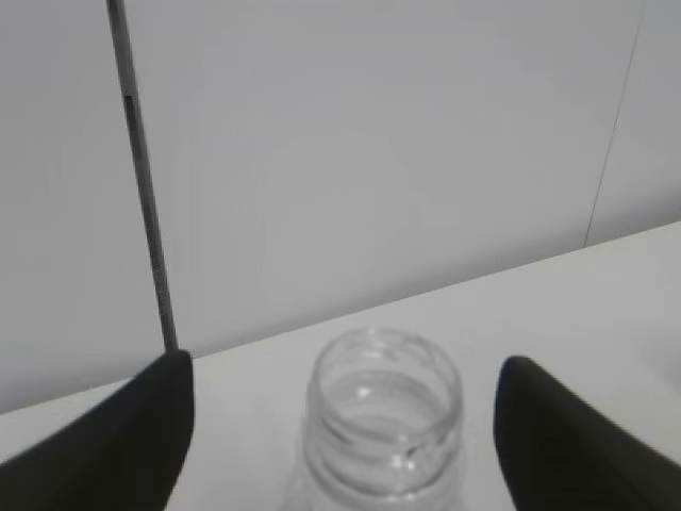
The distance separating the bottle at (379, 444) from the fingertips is 0.196 m.
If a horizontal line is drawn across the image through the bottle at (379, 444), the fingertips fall above it.
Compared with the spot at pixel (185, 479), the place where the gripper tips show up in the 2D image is higher.
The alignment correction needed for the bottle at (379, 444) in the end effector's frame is 0.019 m to the right and 0.142 m down.
